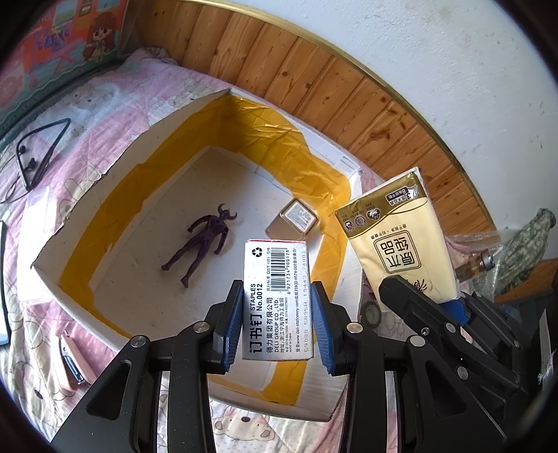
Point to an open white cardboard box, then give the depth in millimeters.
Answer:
[129,165], 150 millimeters

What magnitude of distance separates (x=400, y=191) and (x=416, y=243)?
0.027 meters

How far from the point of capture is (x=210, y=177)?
0.306 metres

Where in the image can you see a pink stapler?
[71, 363]

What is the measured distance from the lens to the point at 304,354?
0.097 metres

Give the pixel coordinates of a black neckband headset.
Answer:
(38, 153)

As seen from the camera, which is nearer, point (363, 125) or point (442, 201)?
point (363, 125)

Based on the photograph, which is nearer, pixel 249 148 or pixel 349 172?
pixel 349 172

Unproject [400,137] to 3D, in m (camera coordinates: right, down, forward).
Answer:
(0.339, -0.254, 0.479)

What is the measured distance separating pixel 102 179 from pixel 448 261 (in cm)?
22.5

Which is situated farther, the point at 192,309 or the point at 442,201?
the point at 442,201

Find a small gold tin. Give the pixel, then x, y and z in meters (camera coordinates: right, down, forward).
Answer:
(296, 219), at (0.027, -0.015, 0.276)

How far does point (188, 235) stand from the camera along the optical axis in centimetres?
25.0

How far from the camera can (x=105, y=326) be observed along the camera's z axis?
0.093 meters

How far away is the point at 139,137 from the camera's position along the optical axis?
5.61 inches

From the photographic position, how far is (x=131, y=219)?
0.199 m

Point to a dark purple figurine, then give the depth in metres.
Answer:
[202,248], 0.242 metres

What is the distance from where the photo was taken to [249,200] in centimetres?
32.0

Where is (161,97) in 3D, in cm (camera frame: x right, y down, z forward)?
(-24.4, -28.4, 34.5)

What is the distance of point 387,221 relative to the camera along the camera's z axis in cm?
9.9

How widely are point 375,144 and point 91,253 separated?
0.638 m

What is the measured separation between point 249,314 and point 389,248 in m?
0.082
